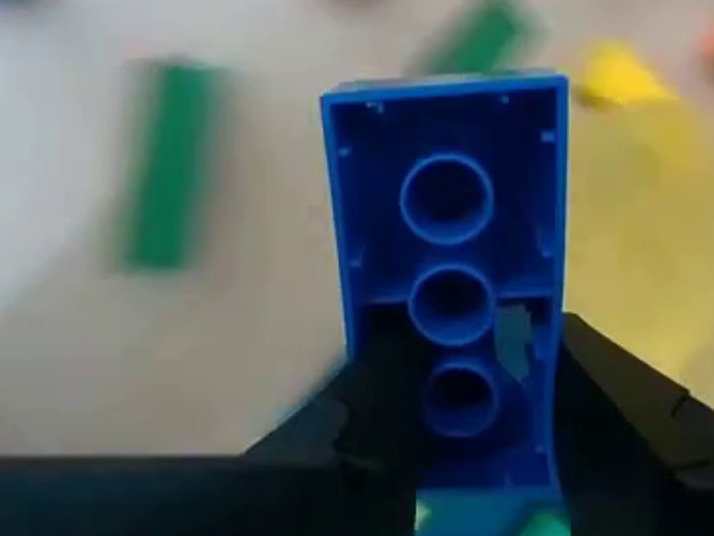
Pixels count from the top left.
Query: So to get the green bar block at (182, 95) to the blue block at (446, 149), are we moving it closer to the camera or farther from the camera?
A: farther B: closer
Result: B
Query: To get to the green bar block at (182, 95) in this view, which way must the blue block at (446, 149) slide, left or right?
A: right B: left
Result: B
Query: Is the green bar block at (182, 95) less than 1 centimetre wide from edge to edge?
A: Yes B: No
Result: B
